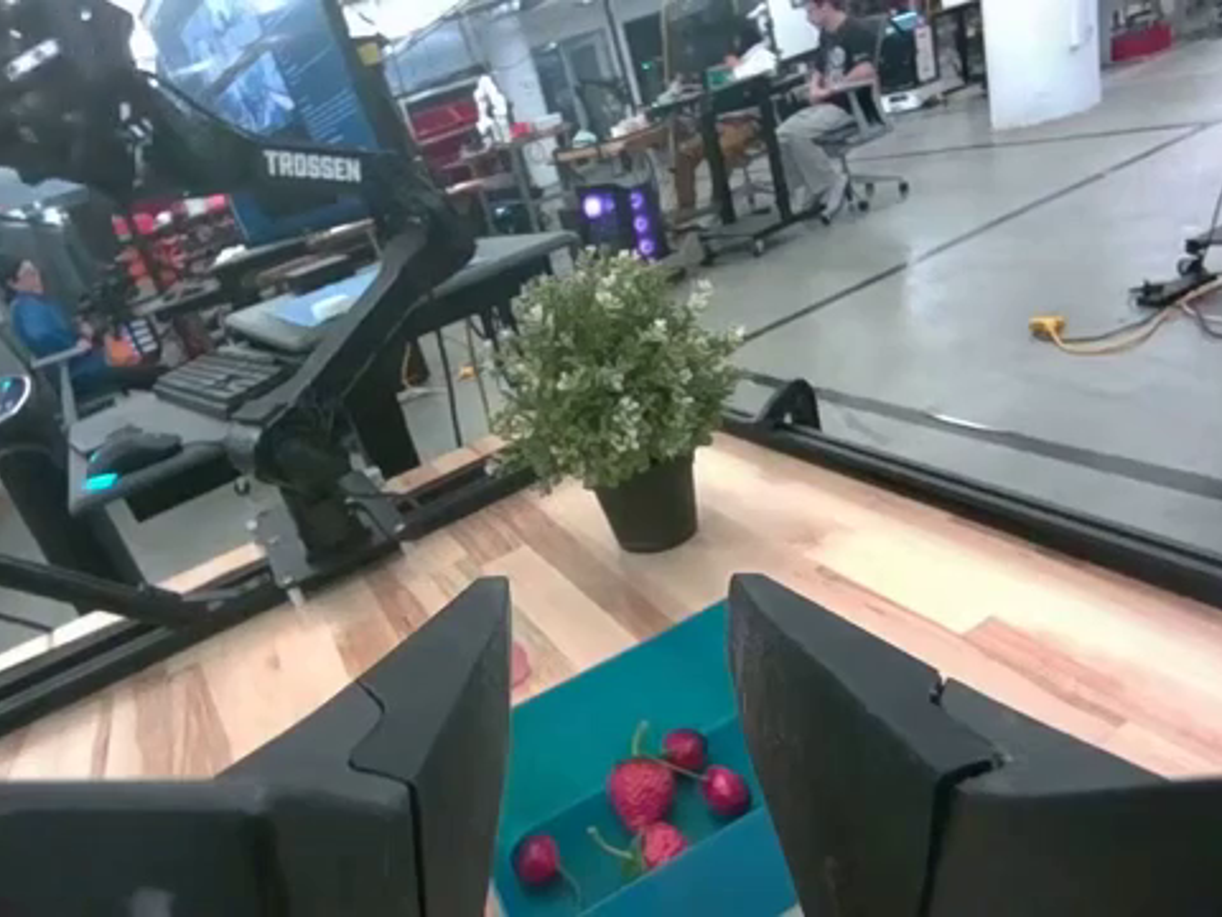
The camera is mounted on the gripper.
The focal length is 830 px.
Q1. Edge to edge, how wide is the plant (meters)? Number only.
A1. 0.159

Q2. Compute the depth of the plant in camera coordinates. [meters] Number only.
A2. 0.537

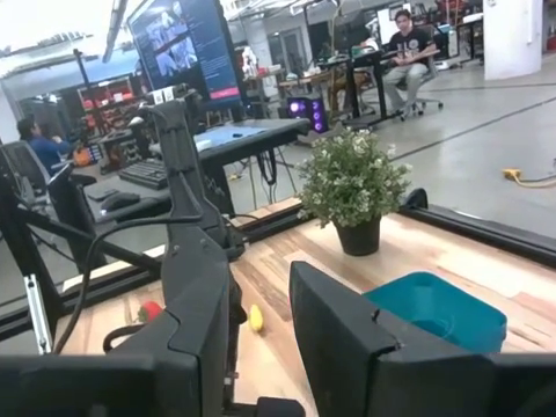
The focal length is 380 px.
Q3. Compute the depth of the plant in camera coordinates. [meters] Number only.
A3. 0.589

